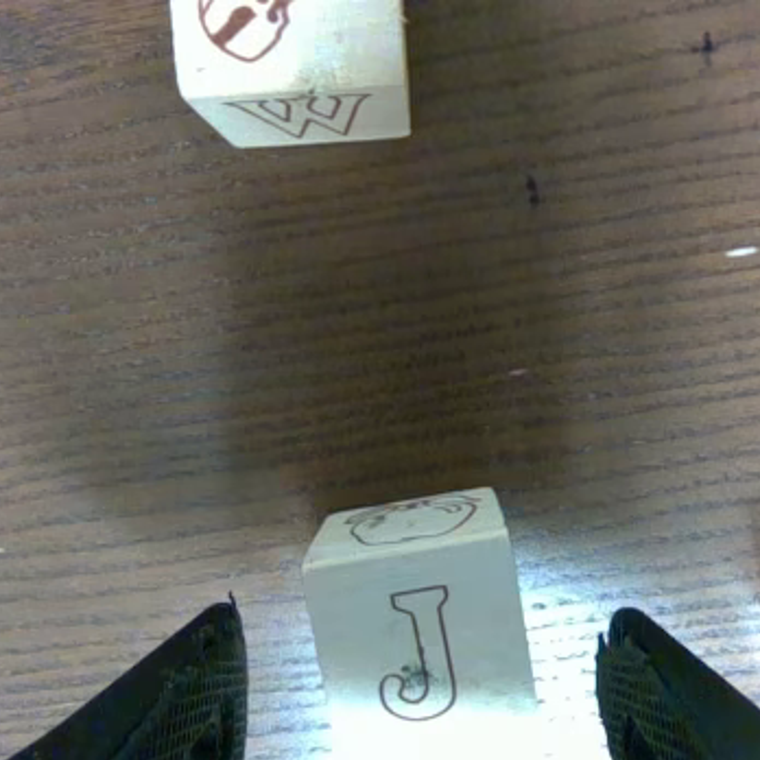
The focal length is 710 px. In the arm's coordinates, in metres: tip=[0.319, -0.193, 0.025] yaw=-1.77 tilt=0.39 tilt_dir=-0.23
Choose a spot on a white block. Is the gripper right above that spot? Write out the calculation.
White block: pixel (411, 592)
Spot straight below the gripper: (417, 633)
Error right in the image: about -0.001 m
Error up in the image: about 0.006 m
Image right, in the arm's axes = (cos(yaw), sin(yaw)) = (cos(-1.77), sin(-1.77)) = (-0.198, -0.980)
Image up, in the arm's axes = (-sin(yaw), cos(yaw)) = (0.980, -0.198)
Move = error right * image right + error up * image up = -0.001 * (-0.198, -0.980) + 0.006 * (0.980, -0.198) = (0.006, 0.000) m
Target = tip + move = (0.319, -0.193) + (0.006, 0.000) = (0.325, -0.193) m
Distance to move = sqrt(0.006^2 + 0.000^2) = 0.006 m
Lined up (within 0.02 m)? 0.006 < 0.02, so yes
